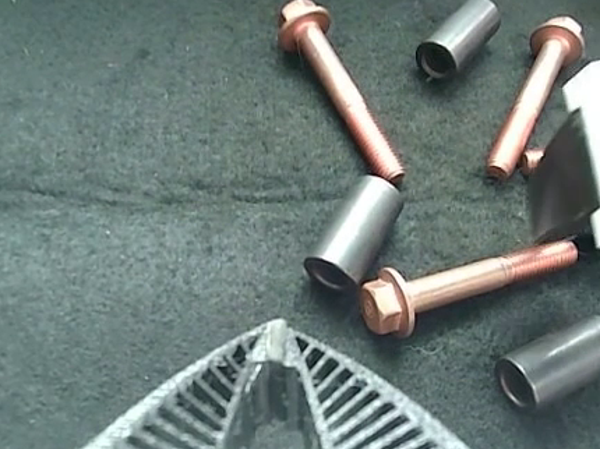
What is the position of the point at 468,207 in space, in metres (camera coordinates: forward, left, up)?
(0.200, -0.054, 0.006)

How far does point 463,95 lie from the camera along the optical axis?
22.2 cm

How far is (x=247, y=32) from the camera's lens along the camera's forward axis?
0.222 meters

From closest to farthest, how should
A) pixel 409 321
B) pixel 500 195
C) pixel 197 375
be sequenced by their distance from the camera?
pixel 197 375, pixel 409 321, pixel 500 195

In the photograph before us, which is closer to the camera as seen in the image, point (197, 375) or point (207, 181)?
point (197, 375)

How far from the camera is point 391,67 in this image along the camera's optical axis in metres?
0.224

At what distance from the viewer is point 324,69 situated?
0.678 feet

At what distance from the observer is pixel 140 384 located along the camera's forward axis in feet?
0.535

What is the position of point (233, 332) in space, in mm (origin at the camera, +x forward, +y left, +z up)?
(172, 18, -29)

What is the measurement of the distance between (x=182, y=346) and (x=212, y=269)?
23 mm

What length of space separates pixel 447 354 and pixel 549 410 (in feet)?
0.105

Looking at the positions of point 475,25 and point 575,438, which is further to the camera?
point 475,25

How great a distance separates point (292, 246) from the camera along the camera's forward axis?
18.7cm

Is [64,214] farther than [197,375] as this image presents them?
Yes

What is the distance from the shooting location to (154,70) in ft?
0.686

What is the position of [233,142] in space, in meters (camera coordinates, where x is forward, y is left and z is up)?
(0.201, 0.021, 0.026)

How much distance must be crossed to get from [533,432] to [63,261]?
13.6 cm

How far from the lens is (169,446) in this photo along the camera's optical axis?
9.3cm

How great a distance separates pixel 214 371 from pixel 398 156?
11.6 centimetres

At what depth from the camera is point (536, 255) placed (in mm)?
187

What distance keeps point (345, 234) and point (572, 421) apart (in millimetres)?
83

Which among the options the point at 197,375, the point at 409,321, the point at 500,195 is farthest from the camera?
the point at 500,195

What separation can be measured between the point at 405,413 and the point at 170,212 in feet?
0.357
